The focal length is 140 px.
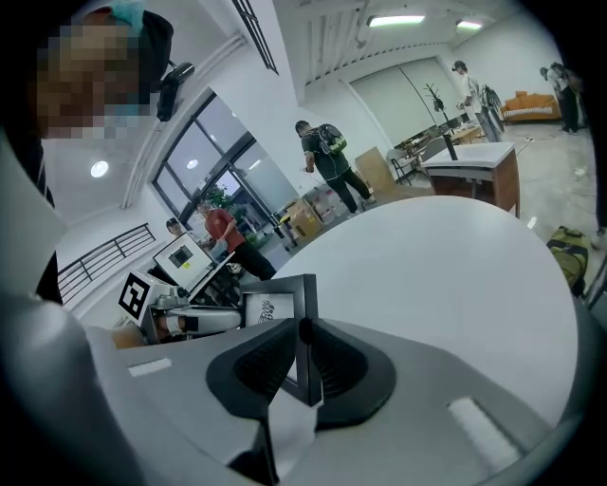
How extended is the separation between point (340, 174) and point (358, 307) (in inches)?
83.96

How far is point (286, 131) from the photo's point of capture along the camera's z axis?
264.0 cm

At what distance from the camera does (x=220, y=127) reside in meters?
2.791

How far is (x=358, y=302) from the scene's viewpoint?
0.182m

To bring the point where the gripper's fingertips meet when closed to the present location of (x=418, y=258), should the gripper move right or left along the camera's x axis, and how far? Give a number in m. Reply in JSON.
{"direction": "right", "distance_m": 0.162}

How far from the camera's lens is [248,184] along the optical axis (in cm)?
345.8

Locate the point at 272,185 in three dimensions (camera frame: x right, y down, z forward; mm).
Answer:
(-775, -1572, 3441)

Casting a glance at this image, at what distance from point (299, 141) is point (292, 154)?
31.0 centimetres

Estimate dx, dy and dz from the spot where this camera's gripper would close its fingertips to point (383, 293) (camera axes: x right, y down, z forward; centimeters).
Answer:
(11.0, 0.6, 5.8)

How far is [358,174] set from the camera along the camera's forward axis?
2.878 metres

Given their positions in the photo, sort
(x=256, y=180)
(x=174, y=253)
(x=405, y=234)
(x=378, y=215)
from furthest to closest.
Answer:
(x=256, y=180) → (x=174, y=253) → (x=378, y=215) → (x=405, y=234)

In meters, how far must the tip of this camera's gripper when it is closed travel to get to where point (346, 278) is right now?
0.151

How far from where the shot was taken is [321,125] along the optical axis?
156.7 centimetres

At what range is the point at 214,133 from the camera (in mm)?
2853

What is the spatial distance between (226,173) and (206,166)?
0.642 m

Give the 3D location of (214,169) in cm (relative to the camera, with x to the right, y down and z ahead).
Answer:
(-231.5, -204.4, 314.3)

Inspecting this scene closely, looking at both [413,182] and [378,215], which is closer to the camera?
[378,215]

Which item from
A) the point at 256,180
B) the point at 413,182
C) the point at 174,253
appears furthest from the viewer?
the point at 256,180

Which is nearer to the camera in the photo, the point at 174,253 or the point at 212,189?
the point at 174,253

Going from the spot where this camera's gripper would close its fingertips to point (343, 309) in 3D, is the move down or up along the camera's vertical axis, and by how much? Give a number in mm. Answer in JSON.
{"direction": "down", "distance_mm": 36}

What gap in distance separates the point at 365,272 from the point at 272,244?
161.02 inches

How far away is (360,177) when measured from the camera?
2.905 metres

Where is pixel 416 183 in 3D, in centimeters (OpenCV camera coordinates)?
(224.9, -126.0, 226.1)

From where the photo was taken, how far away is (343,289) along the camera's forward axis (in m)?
0.218

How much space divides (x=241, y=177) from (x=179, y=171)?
2.149 meters

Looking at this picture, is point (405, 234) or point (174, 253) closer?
point (405, 234)

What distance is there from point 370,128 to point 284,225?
295.8 cm
